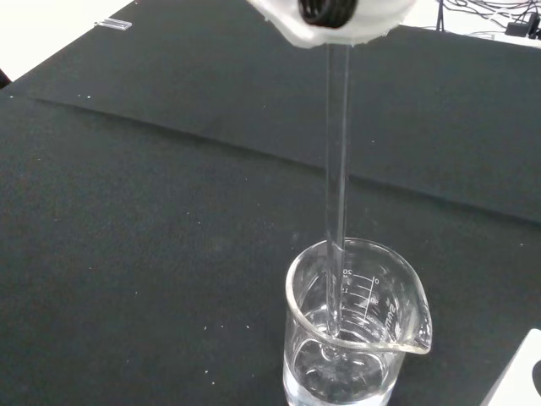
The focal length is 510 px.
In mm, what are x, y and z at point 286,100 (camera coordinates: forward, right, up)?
(558, 14, 112)

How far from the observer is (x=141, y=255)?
395 millimetres

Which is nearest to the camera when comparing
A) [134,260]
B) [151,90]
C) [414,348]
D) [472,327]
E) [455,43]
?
[414,348]

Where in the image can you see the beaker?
[355, 334]

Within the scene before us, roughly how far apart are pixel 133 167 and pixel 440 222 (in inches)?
10.74

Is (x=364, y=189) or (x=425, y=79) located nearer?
(x=364, y=189)

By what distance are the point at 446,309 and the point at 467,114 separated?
25.9cm

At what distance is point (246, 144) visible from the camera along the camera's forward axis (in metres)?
0.500

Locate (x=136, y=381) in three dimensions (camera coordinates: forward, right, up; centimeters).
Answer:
(32.1, -8.4, -11.0)

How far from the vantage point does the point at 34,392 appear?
315 millimetres

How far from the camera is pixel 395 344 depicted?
237mm

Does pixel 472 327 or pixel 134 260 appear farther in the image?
pixel 134 260

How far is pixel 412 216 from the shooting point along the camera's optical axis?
43.1cm

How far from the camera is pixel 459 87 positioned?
0.583 m

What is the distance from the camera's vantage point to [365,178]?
46.6 centimetres

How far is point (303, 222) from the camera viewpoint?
424 mm

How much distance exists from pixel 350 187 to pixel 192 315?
0.185 meters

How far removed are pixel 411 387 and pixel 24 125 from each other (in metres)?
0.427

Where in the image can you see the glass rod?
(338, 169)
